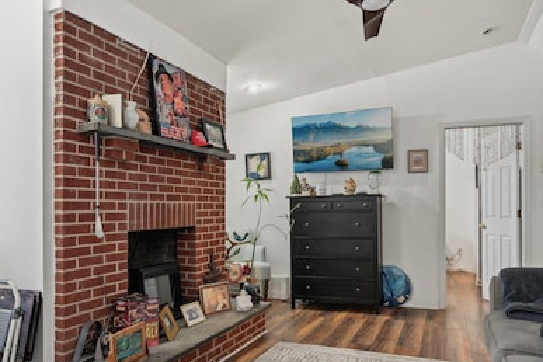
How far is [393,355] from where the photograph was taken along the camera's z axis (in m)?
3.63

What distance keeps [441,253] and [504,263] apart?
80 centimetres

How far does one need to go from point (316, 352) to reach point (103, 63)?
2.59 m

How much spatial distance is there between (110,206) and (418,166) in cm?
361

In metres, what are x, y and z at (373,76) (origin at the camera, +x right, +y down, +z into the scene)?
(1.16, -1.19, 5.42)

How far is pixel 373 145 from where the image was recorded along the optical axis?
17.6 feet

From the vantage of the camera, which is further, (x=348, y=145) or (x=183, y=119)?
(x=348, y=145)

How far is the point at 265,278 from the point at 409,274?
163cm

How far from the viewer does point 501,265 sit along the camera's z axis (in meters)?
5.49

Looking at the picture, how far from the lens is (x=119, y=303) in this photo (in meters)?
2.73

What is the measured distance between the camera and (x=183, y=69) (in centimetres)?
359

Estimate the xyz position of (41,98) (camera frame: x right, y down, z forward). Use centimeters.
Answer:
(-124, -44, 249)

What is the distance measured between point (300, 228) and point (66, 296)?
3019 millimetres

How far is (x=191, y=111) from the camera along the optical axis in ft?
12.3

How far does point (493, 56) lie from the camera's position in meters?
5.06

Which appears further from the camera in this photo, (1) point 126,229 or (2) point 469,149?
(2) point 469,149

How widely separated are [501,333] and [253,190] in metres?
3.81

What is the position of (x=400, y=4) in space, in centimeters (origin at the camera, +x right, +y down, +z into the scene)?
(97, -134, 361)

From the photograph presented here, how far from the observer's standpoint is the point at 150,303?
2.82 metres

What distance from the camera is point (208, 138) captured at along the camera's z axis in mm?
3859

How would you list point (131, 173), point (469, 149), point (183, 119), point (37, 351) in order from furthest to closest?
1. point (469, 149)
2. point (183, 119)
3. point (131, 173)
4. point (37, 351)

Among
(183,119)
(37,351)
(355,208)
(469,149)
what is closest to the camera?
(37,351)

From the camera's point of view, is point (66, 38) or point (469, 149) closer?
point (66, 38)
